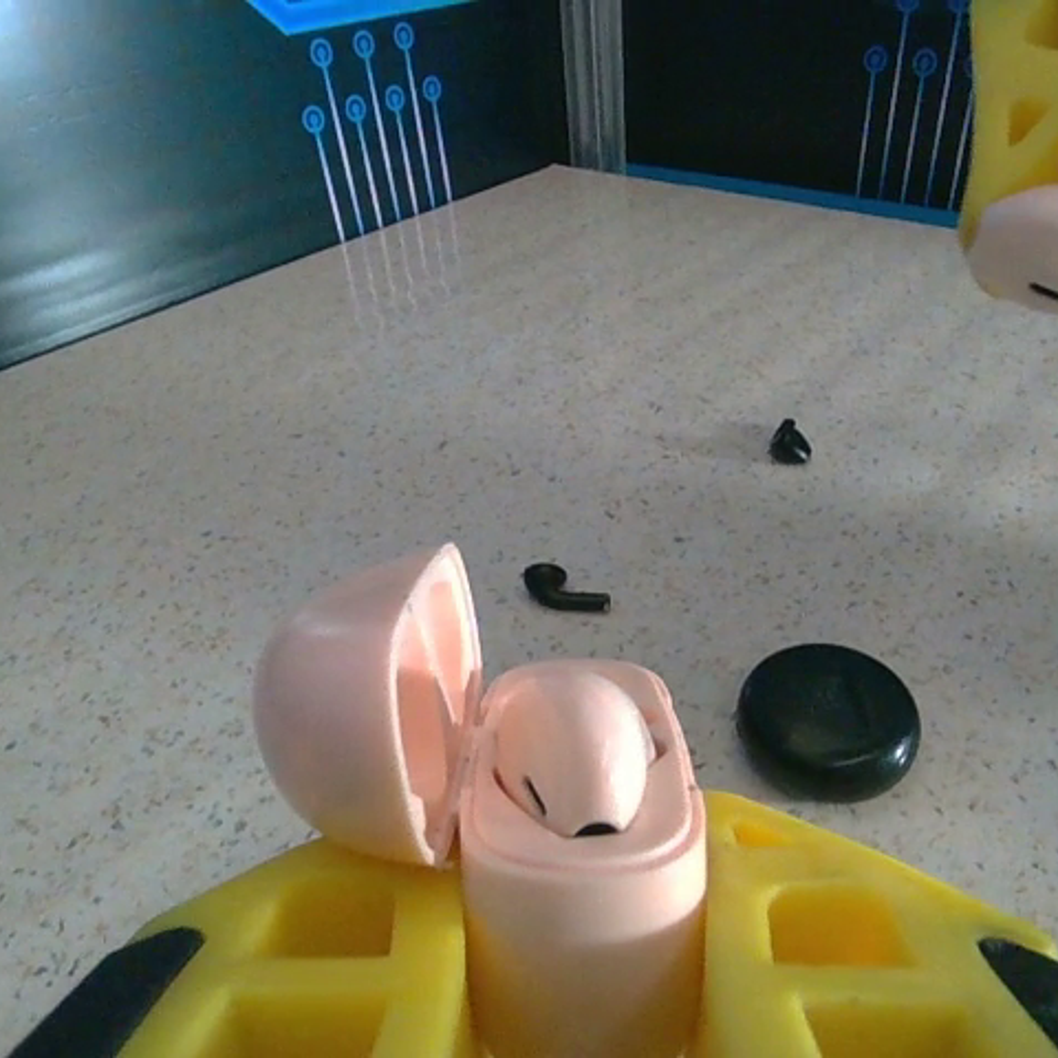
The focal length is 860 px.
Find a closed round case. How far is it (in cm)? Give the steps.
Position in the image: (827, 719)
Opposite edges: (737, 722), (920, 722)
Span in pixels = 920 - 737 = 183 px
Real span ≈ 4.8 cm
Distance = focal length · real span / span in pixels = 860 · 4.8 / 183 = 22.6 cm
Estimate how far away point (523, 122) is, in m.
0.740
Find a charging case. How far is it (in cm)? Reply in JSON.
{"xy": [580, 882], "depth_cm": 6.1}
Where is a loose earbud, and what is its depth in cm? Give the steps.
Position in the image: (547, 587)
Opposite edges: (523, 571), (608, 614)
Span in pixels = √((608 - 523)² + (614 - 571)²) = 95 px
Real span ≈ 3.3 cm
Distance = focal length · real span / span in pixels = 860 · 3.3 / 95 = 29.9 cm
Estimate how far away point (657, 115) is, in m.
0.757
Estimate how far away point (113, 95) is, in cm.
49.8
